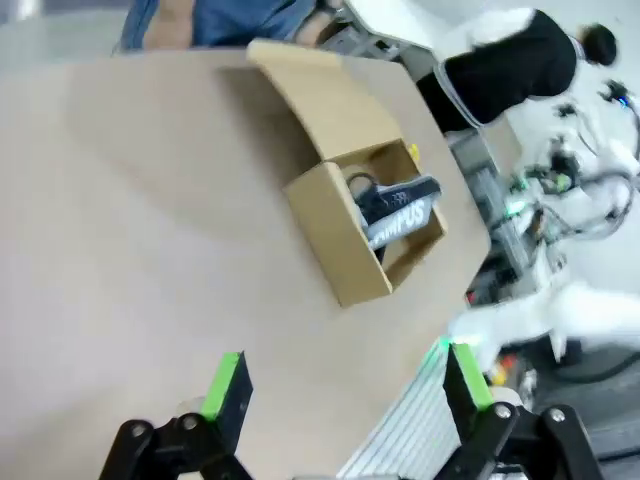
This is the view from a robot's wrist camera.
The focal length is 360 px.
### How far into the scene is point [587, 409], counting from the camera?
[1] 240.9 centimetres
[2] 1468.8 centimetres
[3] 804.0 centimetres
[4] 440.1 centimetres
[1] 240.9 centimetres

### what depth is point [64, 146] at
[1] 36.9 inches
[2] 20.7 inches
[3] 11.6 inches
[3] 11.6 inches

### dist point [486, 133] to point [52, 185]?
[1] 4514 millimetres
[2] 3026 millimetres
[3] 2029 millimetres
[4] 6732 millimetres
[3] 2029 millimetres

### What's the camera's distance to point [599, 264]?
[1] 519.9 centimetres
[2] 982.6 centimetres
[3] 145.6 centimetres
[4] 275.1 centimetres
[4] 275.1 centimetres

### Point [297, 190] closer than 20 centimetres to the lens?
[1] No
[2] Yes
[1] No

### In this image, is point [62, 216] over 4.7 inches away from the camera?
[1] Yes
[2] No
[1] Yes

